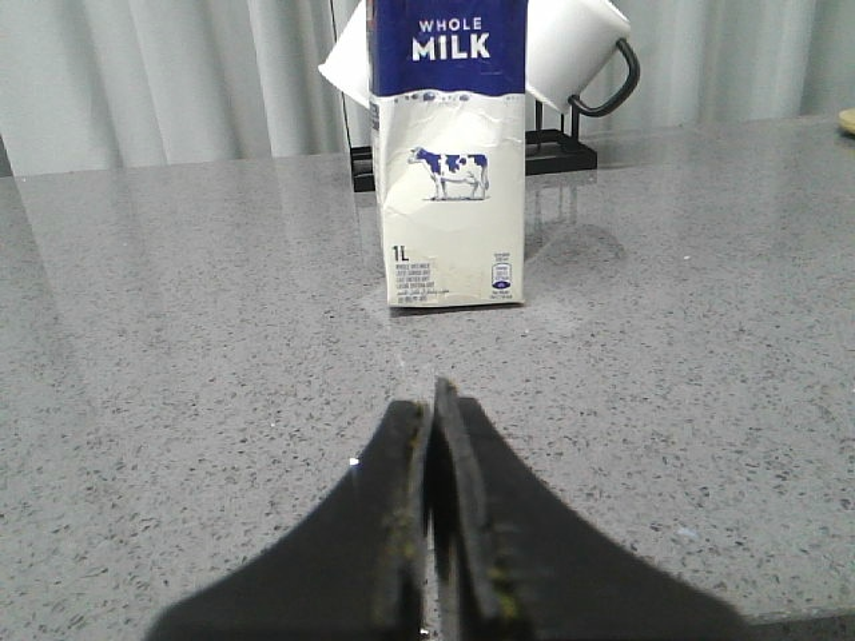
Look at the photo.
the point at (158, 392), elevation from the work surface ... 0.0 in.
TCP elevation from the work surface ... 3.0 in.
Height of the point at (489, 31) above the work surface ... 5.4 in.
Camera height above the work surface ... 6.1 in.
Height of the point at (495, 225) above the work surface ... 1.9 in.
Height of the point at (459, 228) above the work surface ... 1.9 in.
